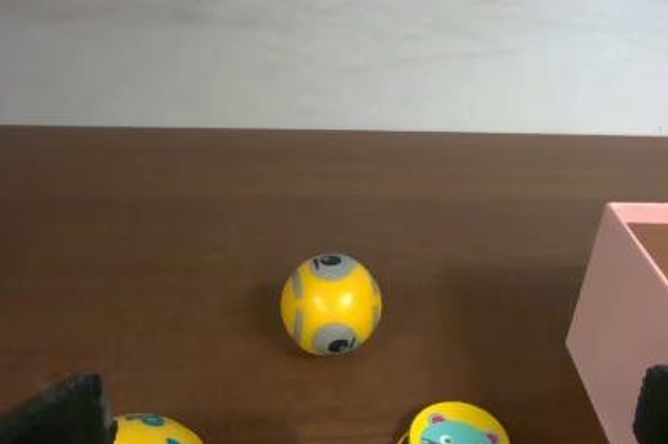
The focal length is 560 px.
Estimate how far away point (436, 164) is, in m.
0.561
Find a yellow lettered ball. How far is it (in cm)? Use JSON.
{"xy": [330, 303], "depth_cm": 30.5}
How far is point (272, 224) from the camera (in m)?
0.454
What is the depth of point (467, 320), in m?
0.364
